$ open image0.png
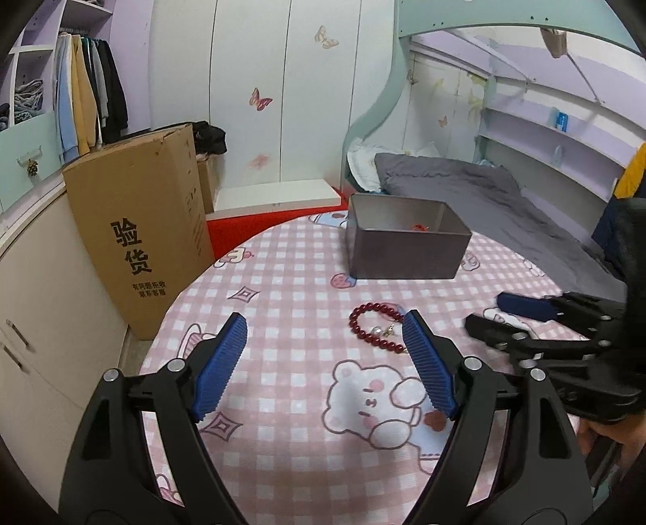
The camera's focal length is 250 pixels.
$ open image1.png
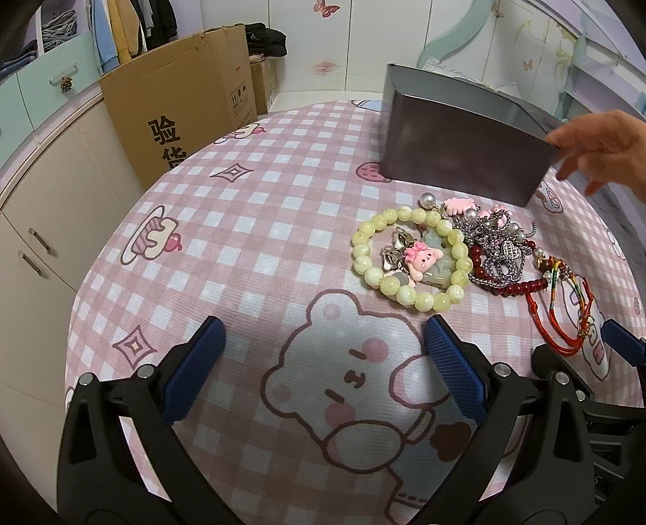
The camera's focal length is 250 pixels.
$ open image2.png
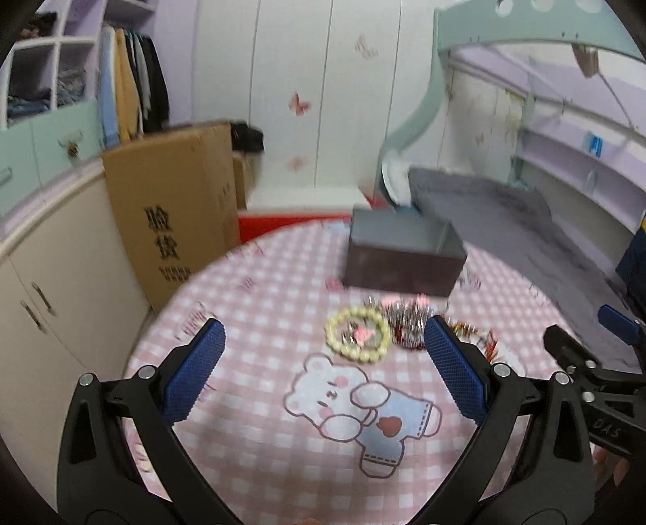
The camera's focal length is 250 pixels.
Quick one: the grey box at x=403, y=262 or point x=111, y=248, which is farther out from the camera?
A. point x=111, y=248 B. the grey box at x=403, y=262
A
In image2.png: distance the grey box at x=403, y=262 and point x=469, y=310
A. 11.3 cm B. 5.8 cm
A
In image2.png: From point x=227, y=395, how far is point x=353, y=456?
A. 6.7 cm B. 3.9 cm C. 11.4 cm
C
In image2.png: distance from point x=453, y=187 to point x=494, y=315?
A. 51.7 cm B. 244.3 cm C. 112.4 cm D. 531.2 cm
C
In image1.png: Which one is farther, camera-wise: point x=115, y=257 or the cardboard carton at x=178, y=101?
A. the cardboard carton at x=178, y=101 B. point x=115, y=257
A
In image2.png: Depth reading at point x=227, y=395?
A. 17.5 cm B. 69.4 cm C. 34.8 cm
A
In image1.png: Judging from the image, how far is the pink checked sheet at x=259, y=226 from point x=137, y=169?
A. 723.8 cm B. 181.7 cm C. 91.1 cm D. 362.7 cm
C
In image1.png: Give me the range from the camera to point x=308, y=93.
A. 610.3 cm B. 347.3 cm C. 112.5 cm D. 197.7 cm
C
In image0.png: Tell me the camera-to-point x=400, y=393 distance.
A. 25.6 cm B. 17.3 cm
B
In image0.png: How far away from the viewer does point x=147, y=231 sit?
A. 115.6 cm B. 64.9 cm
B
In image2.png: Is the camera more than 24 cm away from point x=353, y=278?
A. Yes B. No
A
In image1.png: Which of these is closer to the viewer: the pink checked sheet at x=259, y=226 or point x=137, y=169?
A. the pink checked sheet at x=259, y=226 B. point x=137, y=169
A
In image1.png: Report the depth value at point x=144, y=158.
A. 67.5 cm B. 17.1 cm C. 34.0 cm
A
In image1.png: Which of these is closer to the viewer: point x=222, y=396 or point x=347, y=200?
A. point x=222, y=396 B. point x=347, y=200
A
